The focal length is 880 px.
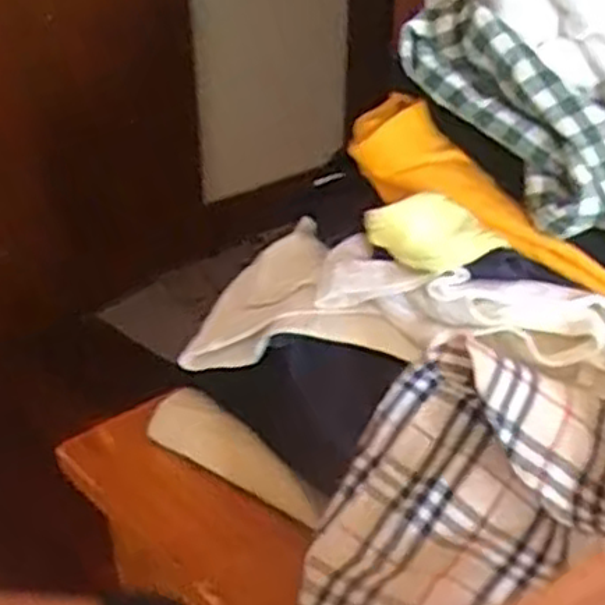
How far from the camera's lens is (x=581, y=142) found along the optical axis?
0.393 m

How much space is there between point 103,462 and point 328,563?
19.6 centimetres

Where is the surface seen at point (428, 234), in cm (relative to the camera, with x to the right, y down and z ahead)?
(6.0, -3.2, 41.6)

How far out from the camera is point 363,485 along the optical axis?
0.382m

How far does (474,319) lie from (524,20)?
0.472 feet

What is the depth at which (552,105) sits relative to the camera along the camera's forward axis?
39.8cm

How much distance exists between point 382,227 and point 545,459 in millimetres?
131

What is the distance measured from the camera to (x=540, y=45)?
0.417 meters

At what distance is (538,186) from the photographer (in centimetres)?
41.2

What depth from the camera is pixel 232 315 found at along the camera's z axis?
0.507 meters

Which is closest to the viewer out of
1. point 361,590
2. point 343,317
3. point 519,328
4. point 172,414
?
point 361,590

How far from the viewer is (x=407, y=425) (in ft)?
1.302

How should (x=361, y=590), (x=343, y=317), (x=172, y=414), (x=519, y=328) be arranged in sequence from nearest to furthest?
(x=361, y=590) → (x=519, y=328) → (x=343, y=317) → (x=172, y=414)

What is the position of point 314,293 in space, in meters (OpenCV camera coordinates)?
(0.007, -0.004, 0.463)

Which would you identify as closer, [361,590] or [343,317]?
[361,590]

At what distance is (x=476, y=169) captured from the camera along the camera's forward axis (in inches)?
18.04

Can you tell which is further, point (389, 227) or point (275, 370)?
point (275, 370)

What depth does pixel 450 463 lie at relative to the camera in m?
0.385

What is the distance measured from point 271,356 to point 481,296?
11.9 centimetres

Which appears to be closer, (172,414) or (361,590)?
(361,590)

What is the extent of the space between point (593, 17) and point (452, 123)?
84mm

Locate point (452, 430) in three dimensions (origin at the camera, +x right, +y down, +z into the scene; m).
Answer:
(0.069, 0.058, 0.397)

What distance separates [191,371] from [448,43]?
0.221 m
